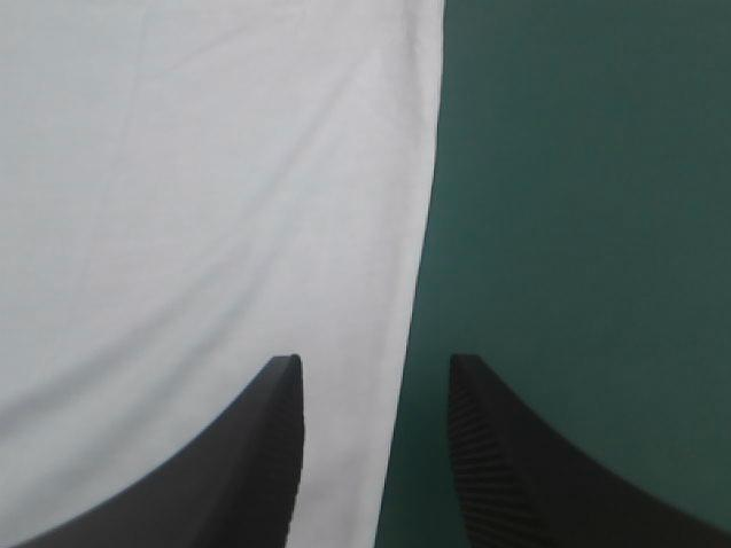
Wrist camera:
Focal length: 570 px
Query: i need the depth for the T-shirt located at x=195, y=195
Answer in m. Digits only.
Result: 0.266
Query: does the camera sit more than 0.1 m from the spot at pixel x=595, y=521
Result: no
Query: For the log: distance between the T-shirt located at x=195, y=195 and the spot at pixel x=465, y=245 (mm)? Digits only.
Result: 128
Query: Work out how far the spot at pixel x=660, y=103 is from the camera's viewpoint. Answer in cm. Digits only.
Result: 25.3
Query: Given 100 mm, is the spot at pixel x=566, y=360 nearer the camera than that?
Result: no
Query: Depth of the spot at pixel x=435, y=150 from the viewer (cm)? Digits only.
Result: 26.0
